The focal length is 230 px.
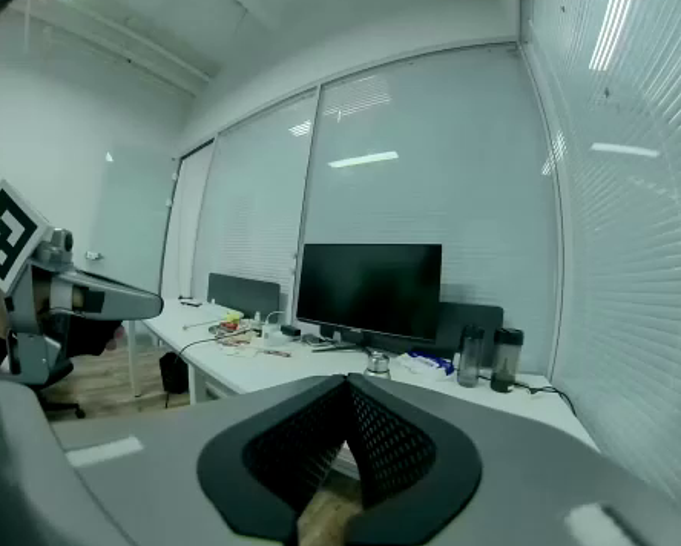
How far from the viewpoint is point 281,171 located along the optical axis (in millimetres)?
1425

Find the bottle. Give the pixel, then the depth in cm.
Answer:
(378, 364), 52.3 cm

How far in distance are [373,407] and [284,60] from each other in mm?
2457

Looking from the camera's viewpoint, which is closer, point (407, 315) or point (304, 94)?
point (407, 315)

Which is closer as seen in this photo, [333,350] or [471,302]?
[471,302]

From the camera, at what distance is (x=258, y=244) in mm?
1476

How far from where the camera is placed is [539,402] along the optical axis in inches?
18.98

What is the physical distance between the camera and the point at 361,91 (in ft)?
3.803

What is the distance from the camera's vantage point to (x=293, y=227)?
52.35 inches

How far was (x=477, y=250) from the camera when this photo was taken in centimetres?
84.3

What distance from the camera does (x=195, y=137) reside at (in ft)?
7.060

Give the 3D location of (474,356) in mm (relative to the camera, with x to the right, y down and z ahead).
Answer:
(415, 265, 636)

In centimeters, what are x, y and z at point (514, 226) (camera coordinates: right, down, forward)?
(68.9, -18.0, 76.8)

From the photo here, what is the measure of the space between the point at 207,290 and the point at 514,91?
7.552ft

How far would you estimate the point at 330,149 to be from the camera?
4.051 feet

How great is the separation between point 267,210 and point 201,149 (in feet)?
5.085

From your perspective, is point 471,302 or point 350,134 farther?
point 350,134

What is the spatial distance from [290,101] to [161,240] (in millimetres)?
2158
